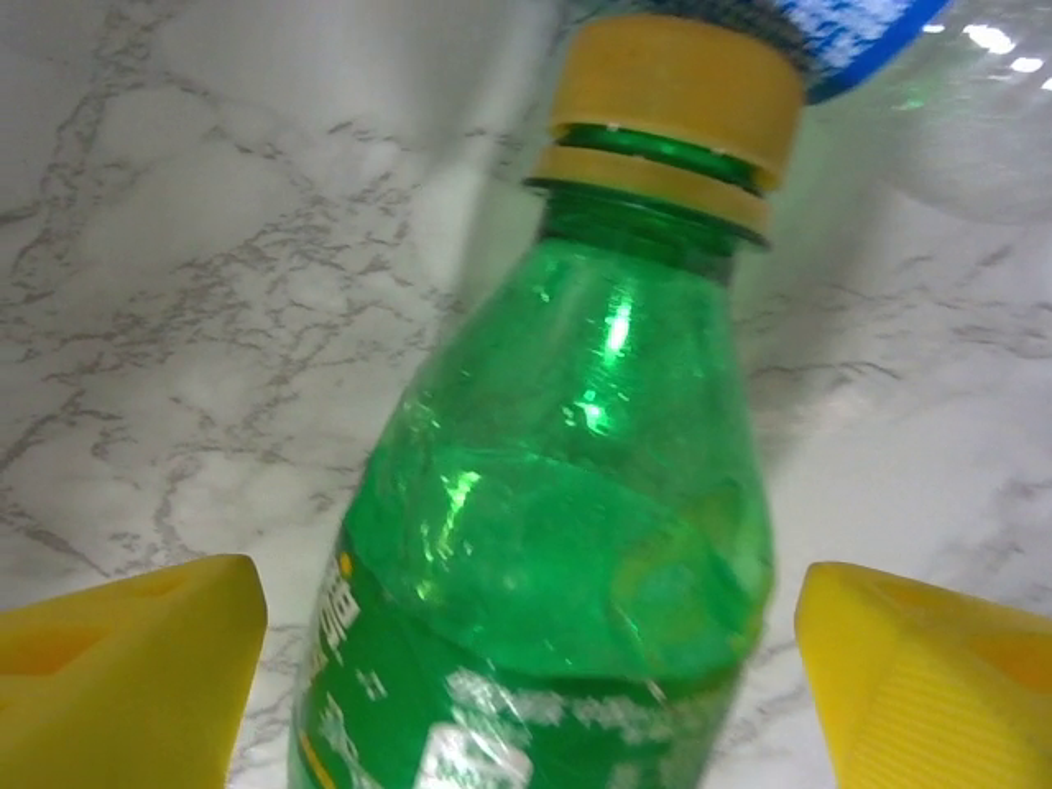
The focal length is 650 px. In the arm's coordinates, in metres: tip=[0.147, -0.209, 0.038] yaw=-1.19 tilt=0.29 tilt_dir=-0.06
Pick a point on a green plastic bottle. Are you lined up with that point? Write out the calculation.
Green plastic bottle: at (561, 543)
Going straight down, the gripper lands at: (530, 592)
Offset right in the image ≈ 0.000 m
Offset up in the image ≈ 0.022 m
Image right, in the arm's axes = (cos(yaw), sin(yaw)) = (cos(-1.19), sin(-1.19)) = (0.372, -0.928)
Image up, in the arm's axes = (-sin(yaw), cos(yaw)) = (0.928, 0.372)
Move = offset right * image right + offset up * image up = 0.000 * (0.372, -0.928) + 0.022 * (0.928, 0.372) = (0.020, 0.008) m
New position = tip + move = (0.147, -0.209) + (0.020, 0.008) = (0.167, -0.201) m
Distance to move = sqrt(0.020^2 + 0.008^2) = 0.022 m
Lined up (within 0.02 m)? 0.022 >= 0.02, so no
